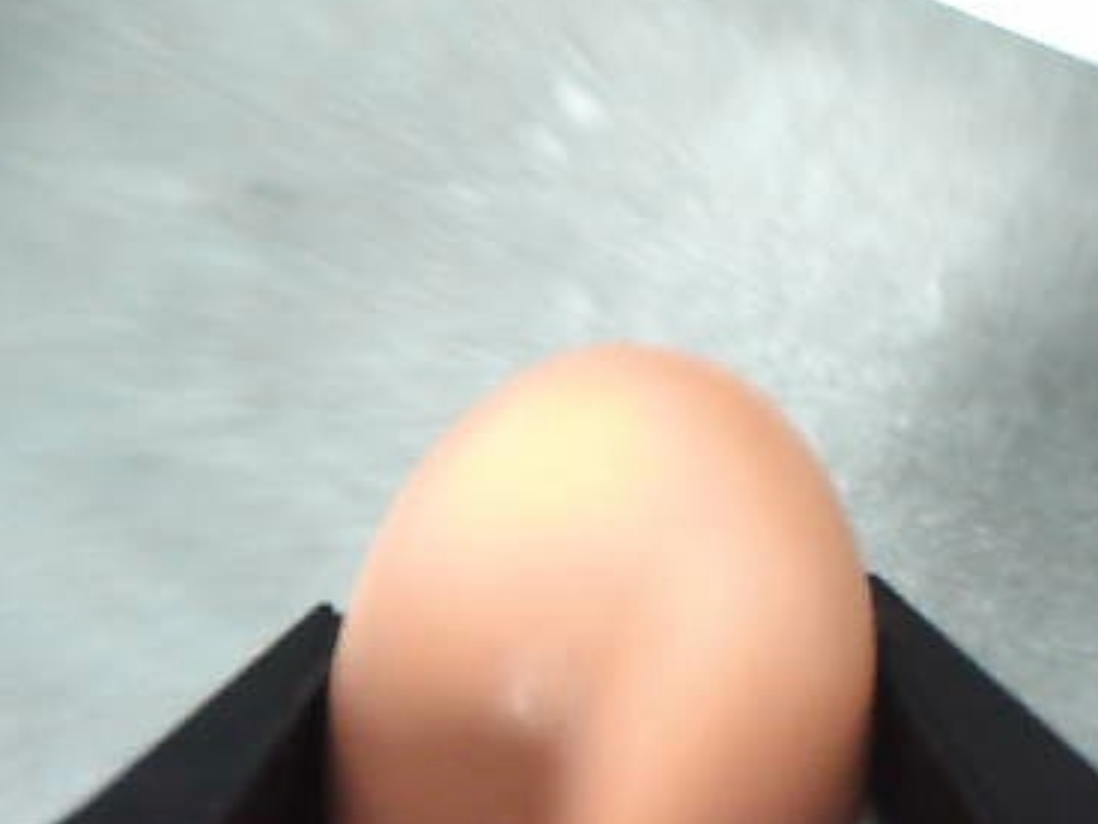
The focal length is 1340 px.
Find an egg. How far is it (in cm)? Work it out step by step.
Location: (604, 673)
Opposite edges: (332, 688), (869, 688)
Size in the image = 869 - 332 = 537 px
Real size ~ 3.8 cm
Distance = focal length * real size / size in the image = 1340 * 3.8 / 537 = 9.5 cm
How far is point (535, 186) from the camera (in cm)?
28.3
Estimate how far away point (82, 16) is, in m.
0.312
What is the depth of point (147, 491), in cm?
28.0
